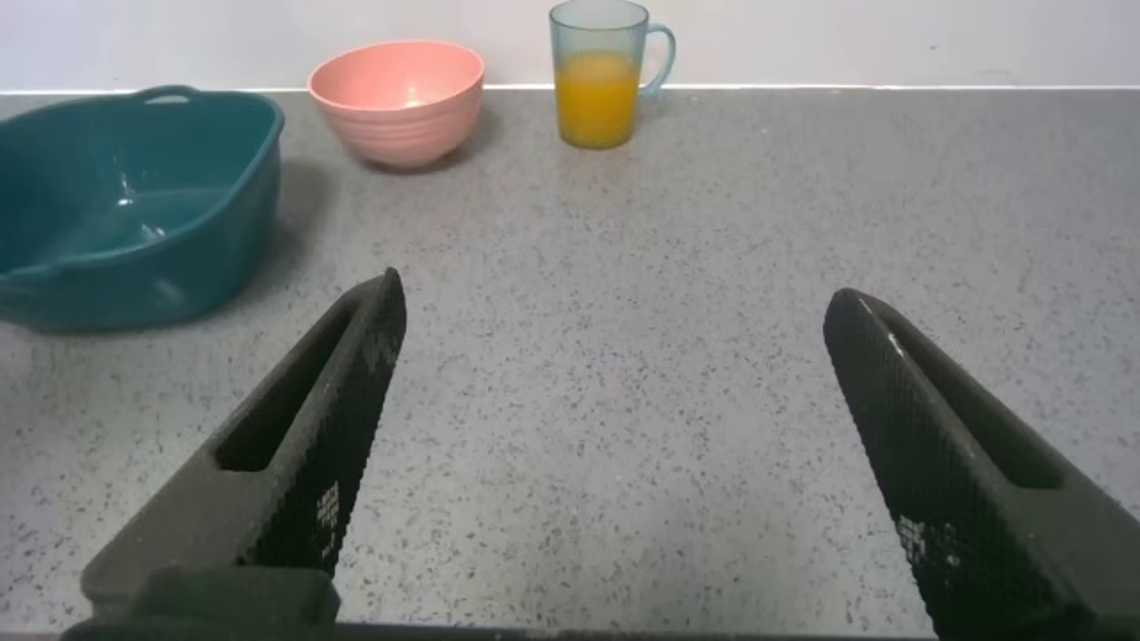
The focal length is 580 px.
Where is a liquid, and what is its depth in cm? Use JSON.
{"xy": [595, 77], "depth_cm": 48.7}
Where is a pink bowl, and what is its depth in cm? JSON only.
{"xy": [398, 89], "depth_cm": 54.6}
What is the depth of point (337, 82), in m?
0.512
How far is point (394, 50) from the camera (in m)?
0.542
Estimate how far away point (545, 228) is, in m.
0.451
